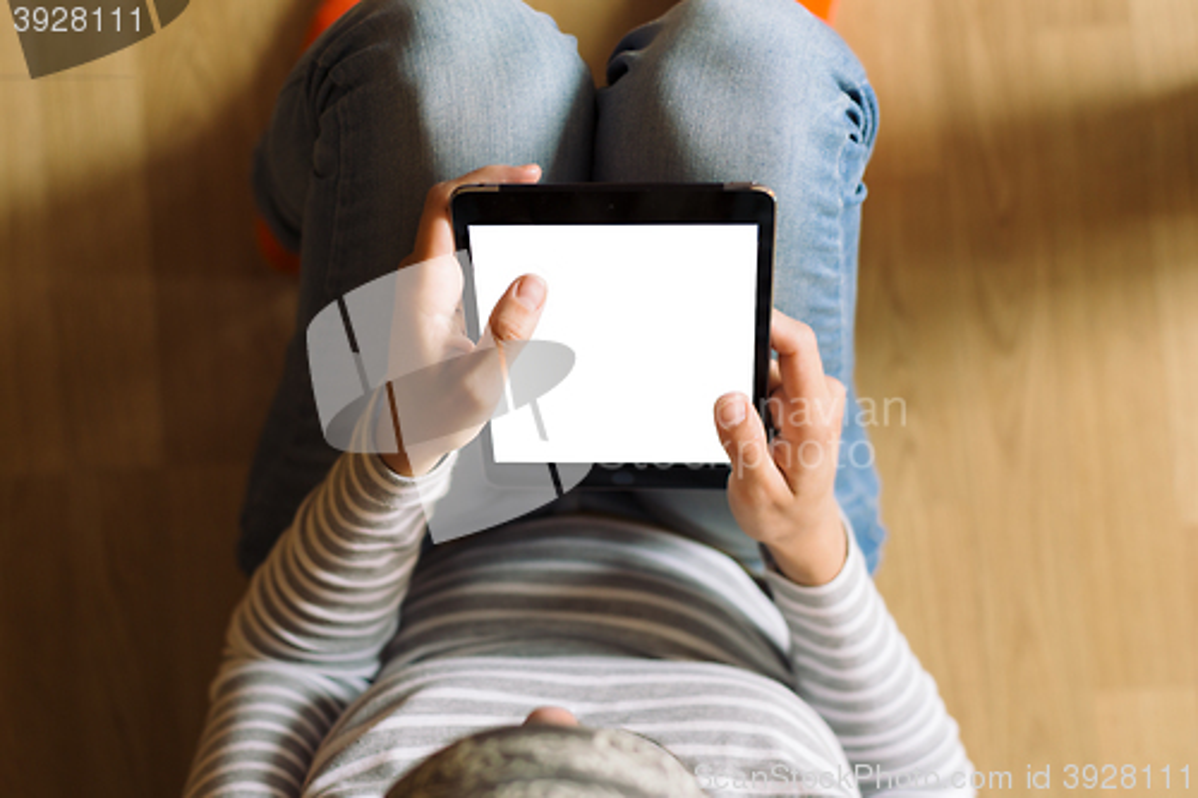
- the grey striped sweater camera range (inches): 19.0
- lens-to-tablet distance (inches): 18.0
- depth to pixel (1115, 641) (inches): 24.9
- distance from camera to pixel (336, 236) (inches): 19.8
